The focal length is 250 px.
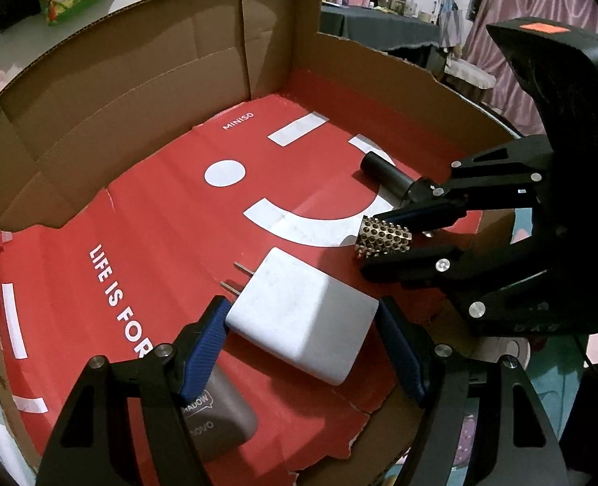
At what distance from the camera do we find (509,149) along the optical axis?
0.109 metres

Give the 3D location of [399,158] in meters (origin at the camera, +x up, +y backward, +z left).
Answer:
(0.075, -0.200, -0.089)

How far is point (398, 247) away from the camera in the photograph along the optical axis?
131 mm

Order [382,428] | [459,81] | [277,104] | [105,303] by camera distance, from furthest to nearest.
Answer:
1. [459,81]
2. [277,104]
3. [105,303]
4. [382,428]

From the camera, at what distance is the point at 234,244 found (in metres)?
0.149

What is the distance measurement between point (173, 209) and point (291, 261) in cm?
10.2

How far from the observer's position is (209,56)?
0.164m

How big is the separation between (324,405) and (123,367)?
0.092 m

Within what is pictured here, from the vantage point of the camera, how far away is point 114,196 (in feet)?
0.543

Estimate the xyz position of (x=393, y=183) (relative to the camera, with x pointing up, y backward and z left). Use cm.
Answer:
(4.2, -16.6, -6.8)

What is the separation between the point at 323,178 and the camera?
0.182 m

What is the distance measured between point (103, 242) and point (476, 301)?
22.7cm

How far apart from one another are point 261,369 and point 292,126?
201 mm

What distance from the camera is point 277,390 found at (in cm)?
10.9

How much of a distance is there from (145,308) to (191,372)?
8.0 cm

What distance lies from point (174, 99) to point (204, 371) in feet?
0.683

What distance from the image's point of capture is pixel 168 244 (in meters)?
0.147

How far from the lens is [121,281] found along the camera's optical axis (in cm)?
13.2

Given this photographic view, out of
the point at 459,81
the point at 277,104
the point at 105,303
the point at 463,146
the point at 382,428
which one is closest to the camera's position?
the point at 382,428

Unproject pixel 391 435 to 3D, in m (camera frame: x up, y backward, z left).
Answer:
(-0.082, -0.077, -0.038)

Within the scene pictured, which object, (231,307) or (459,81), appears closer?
(231,307)

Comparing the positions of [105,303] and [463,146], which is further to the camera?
[463,146]

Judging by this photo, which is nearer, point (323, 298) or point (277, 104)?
point (323, 298)
